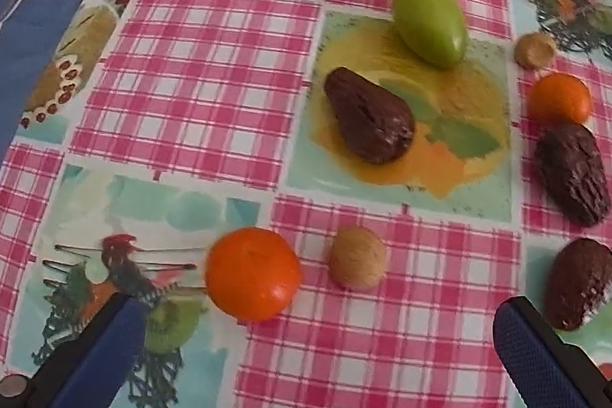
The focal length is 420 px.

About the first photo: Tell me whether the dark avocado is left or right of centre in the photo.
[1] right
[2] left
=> 1
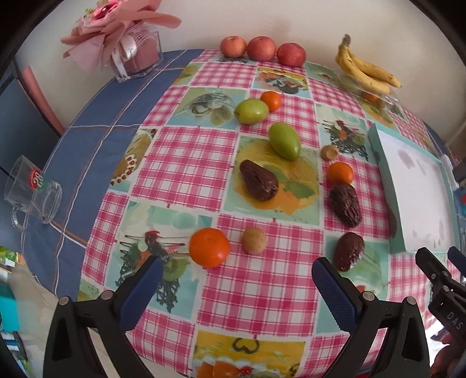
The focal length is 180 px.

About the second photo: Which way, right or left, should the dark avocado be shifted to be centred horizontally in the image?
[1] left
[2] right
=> 1
